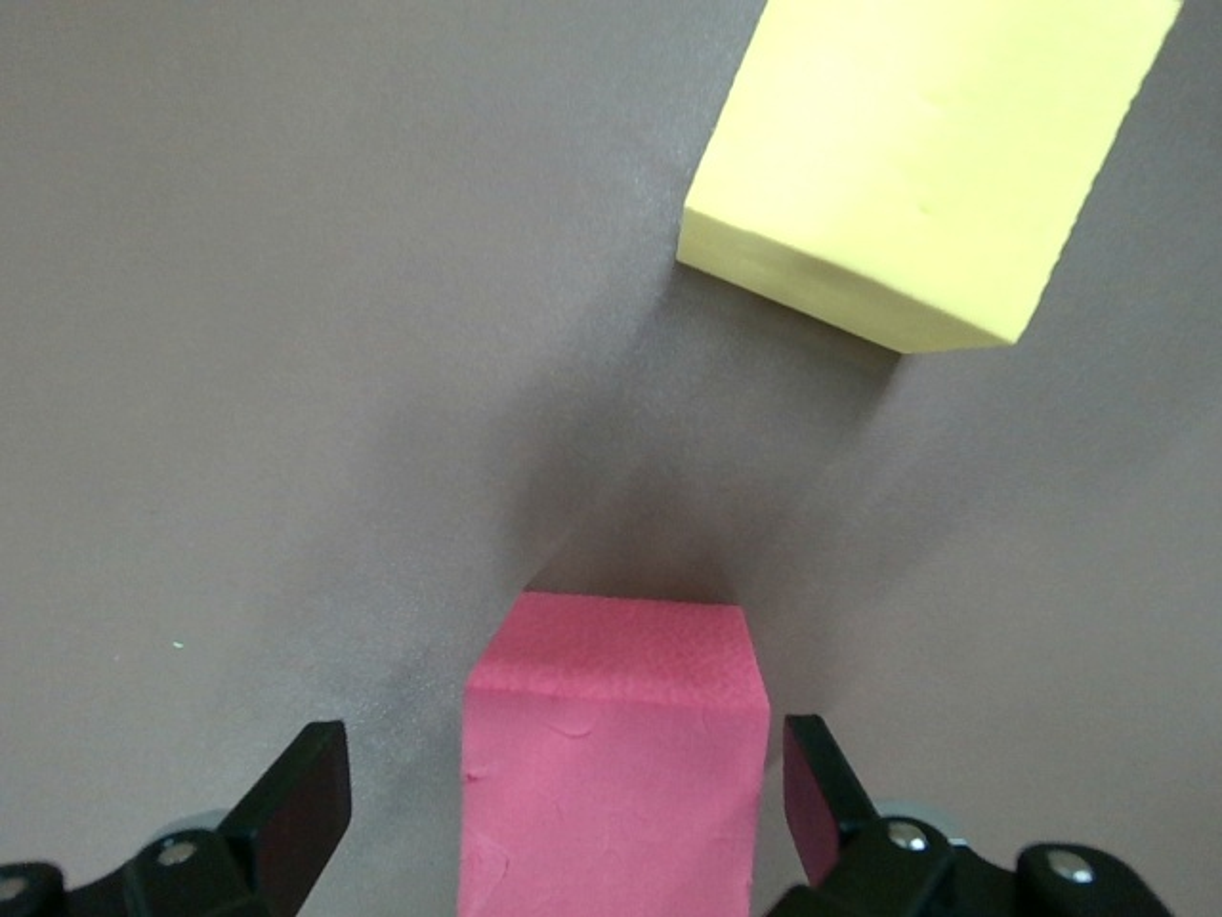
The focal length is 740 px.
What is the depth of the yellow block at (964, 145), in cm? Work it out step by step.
Actual span ≈ 6.1 cm
Edge pixels: (744, 53), (1086, 197)
Span in pixels = √((1086 - 744)² + (197 - 53)²) = 371 px
Depth = focal length × actual span / span in pixels = 740 × 6.1 / 371 = 12.2 cm
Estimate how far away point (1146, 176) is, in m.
0.175
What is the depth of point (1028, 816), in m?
0.197
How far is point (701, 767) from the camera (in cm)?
14.2
